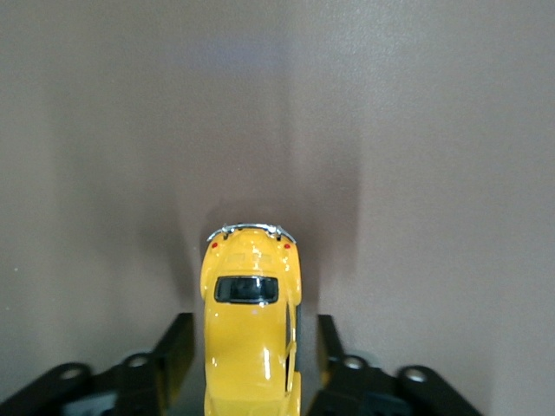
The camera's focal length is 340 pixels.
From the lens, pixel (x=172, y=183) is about 15.5 cm away.
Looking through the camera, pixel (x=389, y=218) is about 15.7 cm away.
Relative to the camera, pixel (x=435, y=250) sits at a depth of 15.9 cm.
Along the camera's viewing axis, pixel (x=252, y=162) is 15.3 cm out.
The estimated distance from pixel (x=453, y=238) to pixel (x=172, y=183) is 13.5 cm.
